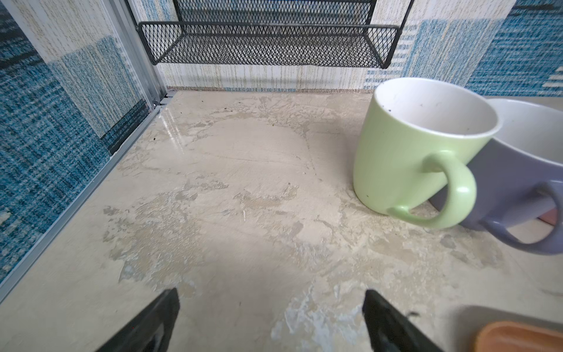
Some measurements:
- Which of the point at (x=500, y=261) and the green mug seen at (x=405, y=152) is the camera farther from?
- The point at (x=500, y=261).
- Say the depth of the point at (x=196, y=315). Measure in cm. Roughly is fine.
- Roughly 15 centimeters.
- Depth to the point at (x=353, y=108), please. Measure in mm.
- Roughly 342 millimeters.
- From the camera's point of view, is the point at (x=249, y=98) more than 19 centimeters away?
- Yes.
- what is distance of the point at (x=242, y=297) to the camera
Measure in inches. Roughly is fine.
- Roughly 6 inches.
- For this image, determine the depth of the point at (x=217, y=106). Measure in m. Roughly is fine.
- Roughly 0.36 meters.
